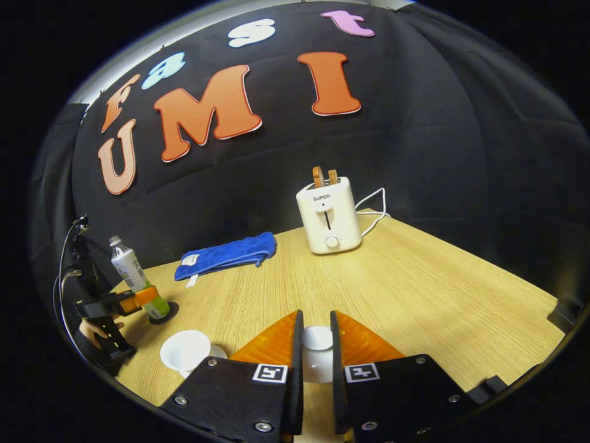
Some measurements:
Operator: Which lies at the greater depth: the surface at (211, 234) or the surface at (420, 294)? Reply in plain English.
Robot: That's the surface at (211, 234).
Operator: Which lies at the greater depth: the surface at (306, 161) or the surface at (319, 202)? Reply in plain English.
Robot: That's the surface at (306, 161).
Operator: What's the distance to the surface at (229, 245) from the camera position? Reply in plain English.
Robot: 61.6 centimetres from the camera.
